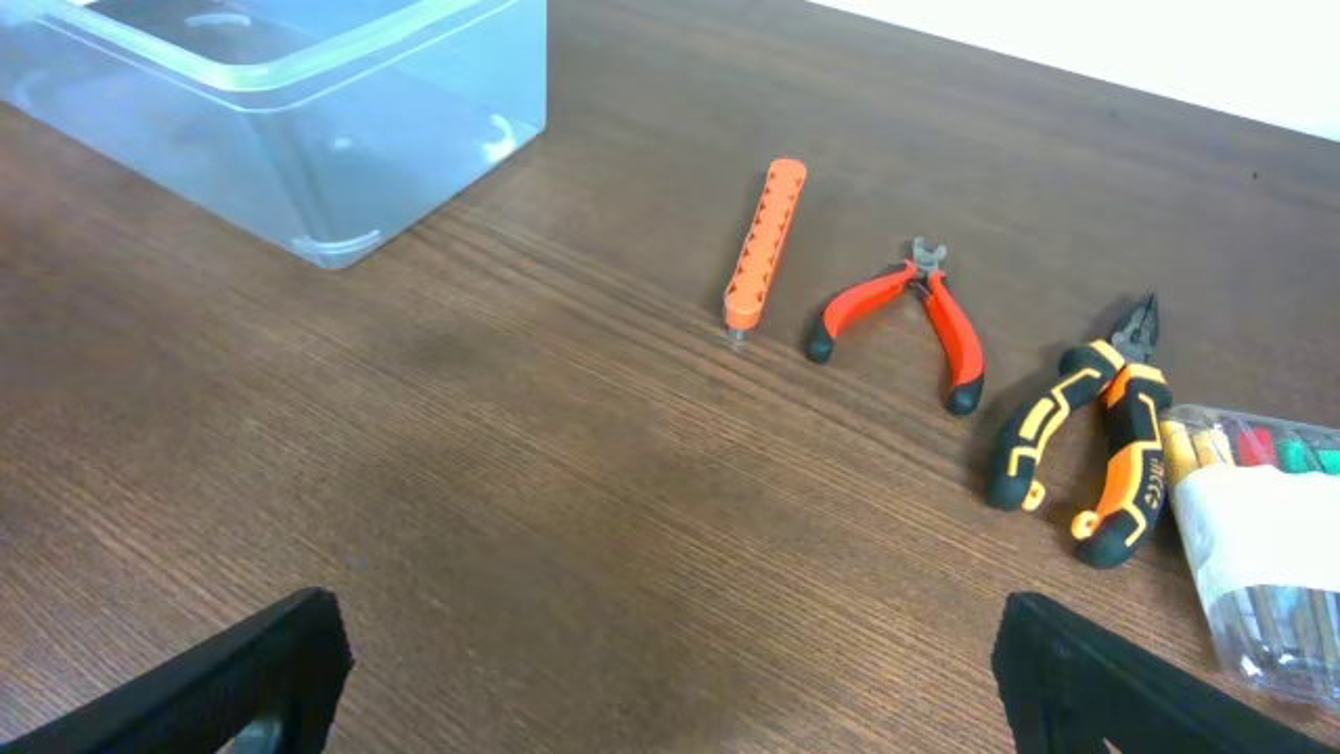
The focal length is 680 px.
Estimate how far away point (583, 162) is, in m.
0.388
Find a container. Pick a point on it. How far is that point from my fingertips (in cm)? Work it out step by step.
Where the fingertips would meet: pixel (662, 624), depth ≈ 9.5 cm
Container: pixel (315, 114), depth ≈ 26.1 cm
Ahead = object depth - fingertip depth = 26.1 - 9.5 = 16.6 cm
Right of the fingertips ≈ -13.5 cm
Down from the fingertips ≈ -13.5 cm
Distance = √(ahead² + right² + down²) = √(16.6² + (-13.5)² + (-13.5)²) = 25.3 cm
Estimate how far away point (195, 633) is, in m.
0.207
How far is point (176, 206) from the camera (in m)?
0.339
